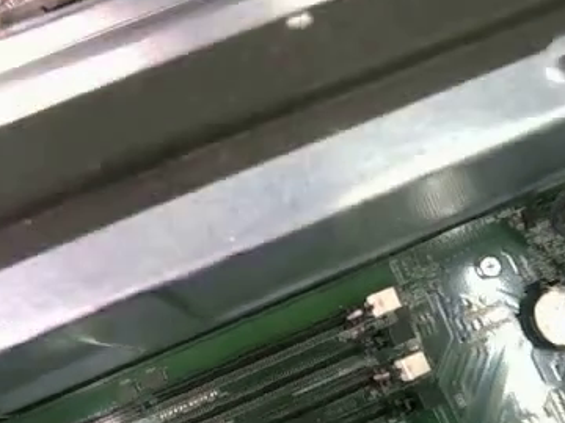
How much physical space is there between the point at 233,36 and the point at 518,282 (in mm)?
141

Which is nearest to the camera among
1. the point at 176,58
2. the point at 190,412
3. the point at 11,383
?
the point at 11,383

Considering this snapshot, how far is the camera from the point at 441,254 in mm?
207

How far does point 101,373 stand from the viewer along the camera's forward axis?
0.196 meters

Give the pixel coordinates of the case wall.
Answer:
(305, 196)

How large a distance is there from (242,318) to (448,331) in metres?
0.068

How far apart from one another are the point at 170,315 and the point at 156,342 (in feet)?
0.133

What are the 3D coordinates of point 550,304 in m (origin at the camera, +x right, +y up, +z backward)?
(0.087, -0.030, -0.198)

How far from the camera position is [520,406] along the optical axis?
19.5 cm

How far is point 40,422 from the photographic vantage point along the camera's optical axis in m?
0.193

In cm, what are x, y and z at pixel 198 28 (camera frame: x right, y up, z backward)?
(-3.3, 7.2, -25.1)

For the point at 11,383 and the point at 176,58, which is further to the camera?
the point at 176,58

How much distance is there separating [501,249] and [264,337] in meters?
0.085

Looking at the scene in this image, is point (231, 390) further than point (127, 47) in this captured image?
No

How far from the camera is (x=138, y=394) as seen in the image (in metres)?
0.195

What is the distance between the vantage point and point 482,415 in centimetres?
19.5

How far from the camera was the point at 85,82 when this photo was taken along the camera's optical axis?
24.4 centimetres

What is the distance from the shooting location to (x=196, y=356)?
7.77 inches
